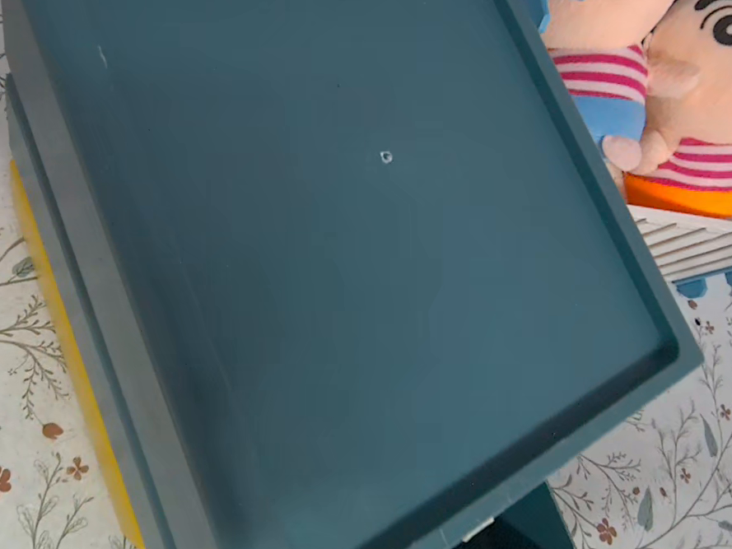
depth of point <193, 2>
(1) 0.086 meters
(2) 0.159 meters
2
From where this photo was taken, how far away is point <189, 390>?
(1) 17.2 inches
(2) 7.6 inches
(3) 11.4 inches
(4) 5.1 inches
4
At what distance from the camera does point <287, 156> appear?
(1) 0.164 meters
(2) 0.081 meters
1
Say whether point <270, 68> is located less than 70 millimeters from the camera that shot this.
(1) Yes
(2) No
2
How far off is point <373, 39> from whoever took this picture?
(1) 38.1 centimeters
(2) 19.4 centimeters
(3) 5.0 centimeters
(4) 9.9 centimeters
2
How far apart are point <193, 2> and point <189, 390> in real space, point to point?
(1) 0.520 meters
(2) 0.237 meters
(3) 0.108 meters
3
